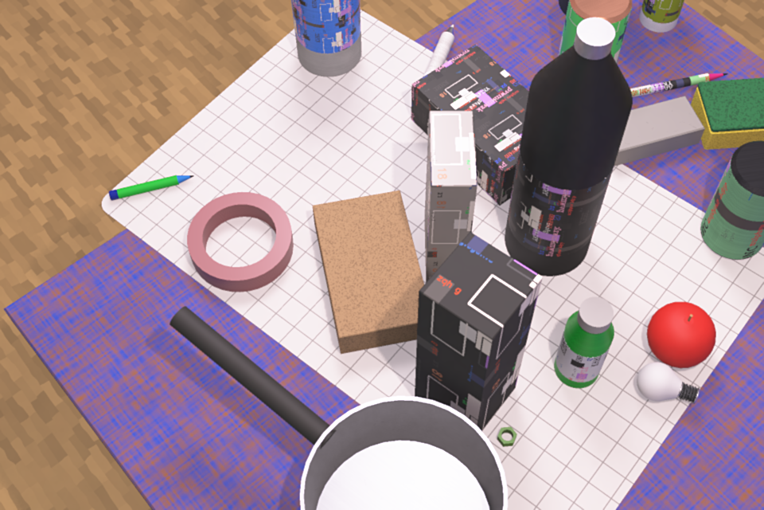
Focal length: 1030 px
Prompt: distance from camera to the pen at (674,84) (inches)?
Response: 46.4

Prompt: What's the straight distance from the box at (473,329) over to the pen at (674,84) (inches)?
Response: 20.9

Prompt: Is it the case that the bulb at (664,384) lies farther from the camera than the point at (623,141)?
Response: No

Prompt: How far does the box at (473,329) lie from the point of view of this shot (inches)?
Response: 31.2

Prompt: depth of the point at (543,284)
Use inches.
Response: 41.5

